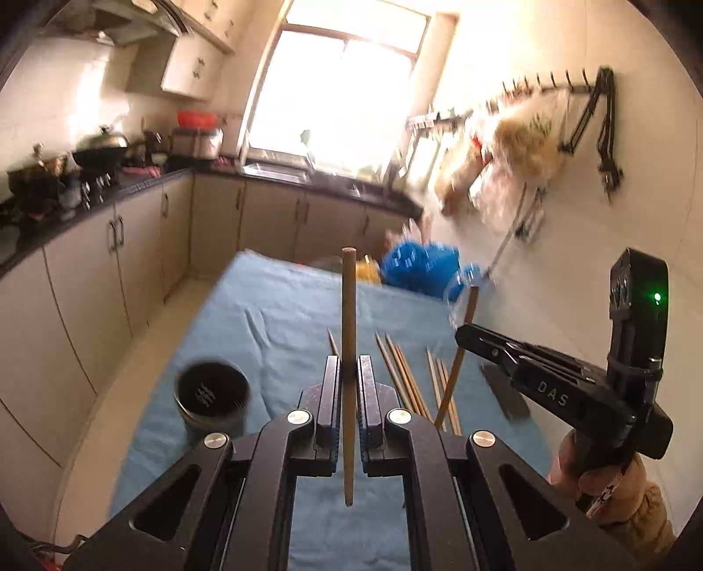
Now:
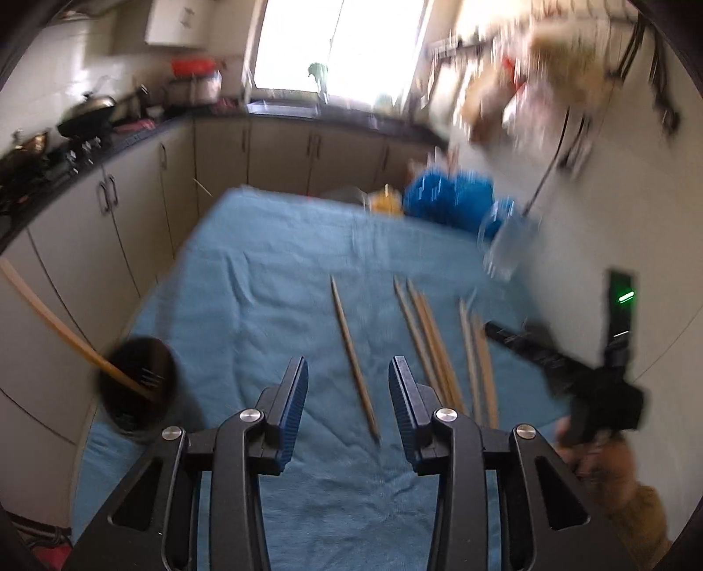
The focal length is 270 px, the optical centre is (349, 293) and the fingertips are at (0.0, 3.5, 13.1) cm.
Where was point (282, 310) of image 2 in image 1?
[293, 353]
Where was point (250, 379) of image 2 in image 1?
[275, 401]
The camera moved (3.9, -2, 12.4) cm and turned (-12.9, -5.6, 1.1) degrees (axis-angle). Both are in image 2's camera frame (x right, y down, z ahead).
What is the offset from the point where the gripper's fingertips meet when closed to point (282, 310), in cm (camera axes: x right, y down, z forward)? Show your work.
Match in image 1: (293, 353)
Lens distortion: small
With the camera's turn undone = (293, 353) rotated by (12.9, 5.6, -1.1) degrees = (322, 292)
Disparity in x = 322 - 282 = 40 px
Pixels from centre = 322 - 349 = -27 px
Depth = (focal length × move right - pixels from centre × move ahead) / disparity = (270 × 3.9 - (-27) × 12.4) / 40 = (1053 - (-334.8)) / 40 = 1387.8 / 40 = 34.7 cm
Right of the camera = (x - centre x) × depth / focal length = (282 - 349) × 34.7 / 270 = -8.6 cm
Down from the camera = (y - centre y) × depth / focal length = (310 - 293) × 34.7 / 270 = 2.2 cm
Offset = (right, down, depth) - fingertips = (-8.6, 2.2, 34.7) - (0.0, 3.5, 13.1) = (-8.6, -1.3, 21.6) cm
Between the fingers? no
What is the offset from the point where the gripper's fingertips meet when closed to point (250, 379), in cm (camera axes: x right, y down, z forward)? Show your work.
Match in image 1: (275, 401)
Lens distortion: small
With the camera's turn undone = (275, 401) rotated by (12.9, 5.6, -1.1) degrees = (308, 335)
Disparity in x = 308 - 250 = 58 px
Pixels from centre = 308 - 349 = -41 px
Depth = (focal length × move right - pixels from centre × move ahead) / disparity = (270 × 3.9 - (-41) × 12.4) / 58 = (1053 - (-508.4)) / 58 = 1561.4 / 58 = 26.9 cm
Right of the camera ≈ -10.8 cm
Down from the camera ≈ 9.4 cm
Offset = (right, down, depth) - fingertips = (-10.8, 9.4, 26.9) - (0.0, 3.5, 13.1) = (-10.8, 5.9, 13.8) cm
Between the fingers? no
